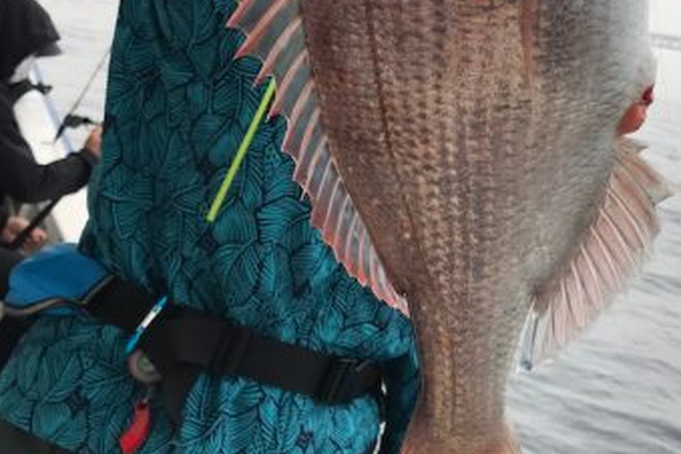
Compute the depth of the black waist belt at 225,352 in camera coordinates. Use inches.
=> Approximately 45.0 in.
